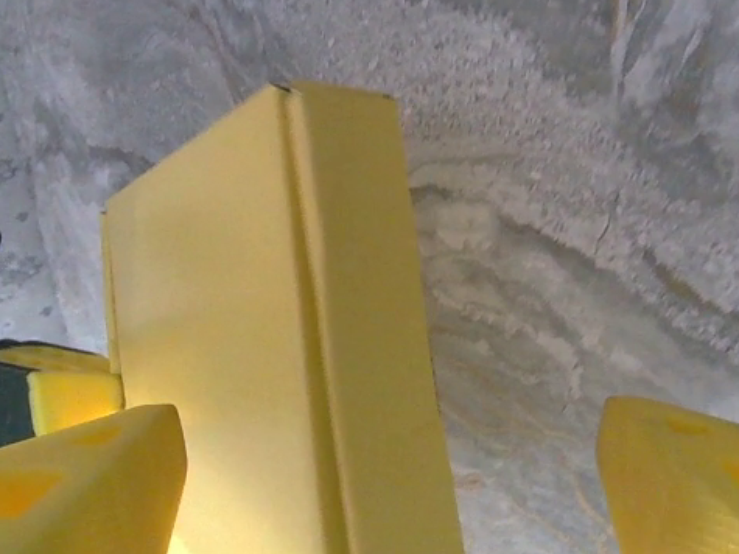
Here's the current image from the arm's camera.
sideways move needed to align with the paper box located at <259, 340>? left 3.1 centimetres
Camera distance of the paper box located at <259, 340>? 14.5 centimetres
